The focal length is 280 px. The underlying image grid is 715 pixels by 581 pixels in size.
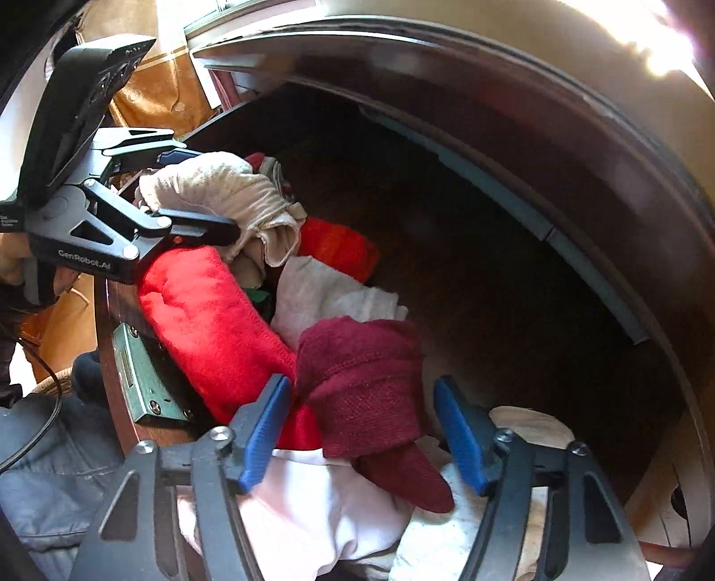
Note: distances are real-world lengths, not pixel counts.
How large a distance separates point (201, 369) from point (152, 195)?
0.376 feet

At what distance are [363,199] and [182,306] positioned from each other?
0.16 m

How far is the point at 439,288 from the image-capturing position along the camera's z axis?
6.94 inches

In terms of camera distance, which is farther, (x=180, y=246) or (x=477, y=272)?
(x=477, y=272)

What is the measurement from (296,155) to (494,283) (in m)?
0.22

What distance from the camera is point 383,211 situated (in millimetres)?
205

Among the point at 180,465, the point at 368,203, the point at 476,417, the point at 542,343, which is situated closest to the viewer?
the point at 180,465

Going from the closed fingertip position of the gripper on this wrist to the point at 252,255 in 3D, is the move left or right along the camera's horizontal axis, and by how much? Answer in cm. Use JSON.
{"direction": "left", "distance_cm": 6.3}

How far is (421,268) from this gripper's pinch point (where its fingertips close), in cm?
9.2

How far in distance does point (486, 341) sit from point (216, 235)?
17.2 centimetres

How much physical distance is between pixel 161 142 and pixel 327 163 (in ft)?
0.50

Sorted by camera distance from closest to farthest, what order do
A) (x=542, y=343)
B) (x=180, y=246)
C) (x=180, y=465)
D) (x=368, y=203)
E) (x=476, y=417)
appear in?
(x=180, y=465), (x=476, y=417), (x=180, y=246), (x=542, y=343), (x=368, y=203)

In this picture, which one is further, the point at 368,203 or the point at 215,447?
the point at 368,203

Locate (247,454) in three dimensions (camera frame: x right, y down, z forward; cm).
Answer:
(-3.3, 4.3, 6.7)

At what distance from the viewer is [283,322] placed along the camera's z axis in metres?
0.14

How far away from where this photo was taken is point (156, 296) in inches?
4.20

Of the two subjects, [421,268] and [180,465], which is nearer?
[180,465]

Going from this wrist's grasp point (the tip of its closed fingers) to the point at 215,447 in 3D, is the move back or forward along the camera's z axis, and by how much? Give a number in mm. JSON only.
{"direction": "back", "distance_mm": 65}

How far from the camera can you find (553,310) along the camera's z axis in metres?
0.16

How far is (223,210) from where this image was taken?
0.14m

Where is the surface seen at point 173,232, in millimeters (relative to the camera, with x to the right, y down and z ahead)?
(-95, -38, 112)

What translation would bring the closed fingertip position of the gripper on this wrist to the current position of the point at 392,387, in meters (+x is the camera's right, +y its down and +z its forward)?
(0.011, -0.007, -0.032)

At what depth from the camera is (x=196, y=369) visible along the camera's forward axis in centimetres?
10.0

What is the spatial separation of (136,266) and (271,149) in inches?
7.71

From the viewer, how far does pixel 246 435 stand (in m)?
0.07

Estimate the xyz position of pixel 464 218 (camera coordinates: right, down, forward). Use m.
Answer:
(0.081, -0.070, 0.197)

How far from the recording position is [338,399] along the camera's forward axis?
96 mm
